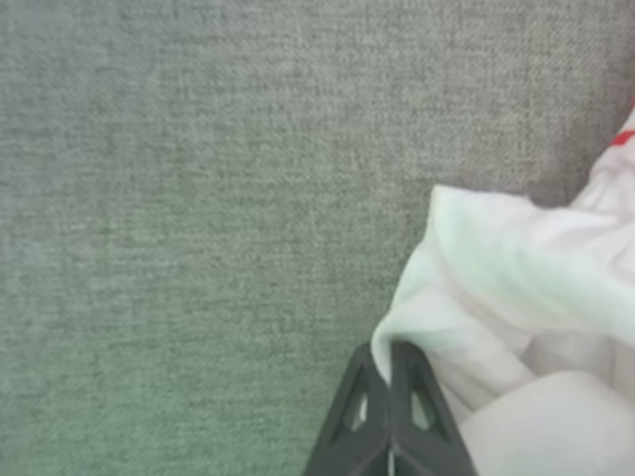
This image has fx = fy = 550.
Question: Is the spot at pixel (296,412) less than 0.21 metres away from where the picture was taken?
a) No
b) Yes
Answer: b

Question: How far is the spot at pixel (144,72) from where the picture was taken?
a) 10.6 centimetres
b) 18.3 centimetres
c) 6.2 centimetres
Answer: a

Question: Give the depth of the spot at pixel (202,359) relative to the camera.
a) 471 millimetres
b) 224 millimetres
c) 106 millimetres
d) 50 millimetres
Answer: c

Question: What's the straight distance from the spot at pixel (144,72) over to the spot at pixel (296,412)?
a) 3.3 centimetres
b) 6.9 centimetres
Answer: b

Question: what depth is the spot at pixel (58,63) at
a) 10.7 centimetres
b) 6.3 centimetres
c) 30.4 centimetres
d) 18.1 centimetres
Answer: a

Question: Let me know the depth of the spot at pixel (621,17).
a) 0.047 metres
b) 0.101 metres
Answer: b

